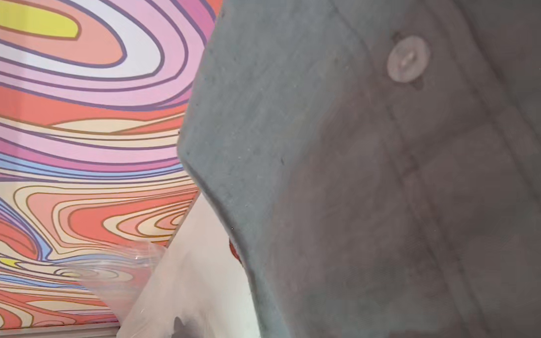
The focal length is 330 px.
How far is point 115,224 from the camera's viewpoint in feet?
1.80

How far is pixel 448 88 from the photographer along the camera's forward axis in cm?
8.9

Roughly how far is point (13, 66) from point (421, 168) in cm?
38.7

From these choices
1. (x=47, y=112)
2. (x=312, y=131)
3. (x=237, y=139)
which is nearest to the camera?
(x=312, y=131)

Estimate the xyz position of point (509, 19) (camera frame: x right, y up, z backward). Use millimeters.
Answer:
(53, 31, -78)

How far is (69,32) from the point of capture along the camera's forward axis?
0.32 m

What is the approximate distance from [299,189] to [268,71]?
0.159 feet

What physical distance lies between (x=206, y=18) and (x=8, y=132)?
0.853 feet

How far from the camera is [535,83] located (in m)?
0.07

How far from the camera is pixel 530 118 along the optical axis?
7.4 centimetres

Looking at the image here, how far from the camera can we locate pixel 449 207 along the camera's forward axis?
87 millimetres

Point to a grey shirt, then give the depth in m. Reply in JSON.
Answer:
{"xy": [472, 159], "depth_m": 0.082}

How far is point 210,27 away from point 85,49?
12.4 centimetres

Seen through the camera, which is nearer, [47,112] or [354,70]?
[354,70]

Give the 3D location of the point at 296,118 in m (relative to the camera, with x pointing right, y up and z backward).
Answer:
(0.010, 0.019, -0.138)

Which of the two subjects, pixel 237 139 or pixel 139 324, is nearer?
pixel 237 139

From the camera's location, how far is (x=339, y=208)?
0.380 ft

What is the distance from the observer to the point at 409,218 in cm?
9.6
